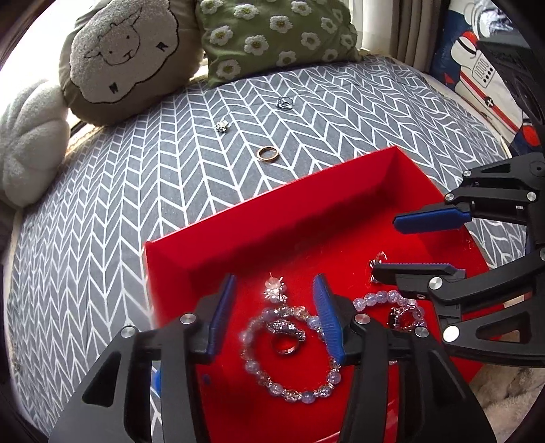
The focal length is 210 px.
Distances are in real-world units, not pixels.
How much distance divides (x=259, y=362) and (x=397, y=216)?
14.0cm

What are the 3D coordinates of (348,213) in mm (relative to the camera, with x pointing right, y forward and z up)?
(65, 170, 11)

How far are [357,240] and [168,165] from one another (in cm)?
22.2

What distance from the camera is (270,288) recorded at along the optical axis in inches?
5.56

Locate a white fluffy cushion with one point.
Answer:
(27, 147)

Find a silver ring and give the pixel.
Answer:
(284,102)

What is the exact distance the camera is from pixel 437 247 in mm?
134

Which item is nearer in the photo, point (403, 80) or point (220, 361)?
point (220, 361)

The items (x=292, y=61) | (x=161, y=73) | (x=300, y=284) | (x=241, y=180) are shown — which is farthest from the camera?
(x=292, y=61)

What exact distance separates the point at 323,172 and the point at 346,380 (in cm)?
14.4

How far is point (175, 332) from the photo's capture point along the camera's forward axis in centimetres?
6.7

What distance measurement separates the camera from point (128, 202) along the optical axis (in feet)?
0.667

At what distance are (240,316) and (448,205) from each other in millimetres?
159

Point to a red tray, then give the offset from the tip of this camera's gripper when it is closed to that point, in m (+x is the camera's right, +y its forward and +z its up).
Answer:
(273, 218), offset (0.001, 0.017, 0.040)

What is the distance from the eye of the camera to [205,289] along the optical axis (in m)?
0.150

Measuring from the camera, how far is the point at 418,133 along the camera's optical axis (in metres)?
0.217

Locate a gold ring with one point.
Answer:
(267, 153)

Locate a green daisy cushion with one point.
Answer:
(276,34)

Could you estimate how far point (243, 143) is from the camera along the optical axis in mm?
229

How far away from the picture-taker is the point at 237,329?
13.5 centimetres

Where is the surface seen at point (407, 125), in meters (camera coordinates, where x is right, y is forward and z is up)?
(0.196, 0.231, 0.147)

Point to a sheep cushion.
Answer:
(126,58)

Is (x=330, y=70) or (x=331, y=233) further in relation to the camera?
(x=330, y=70)
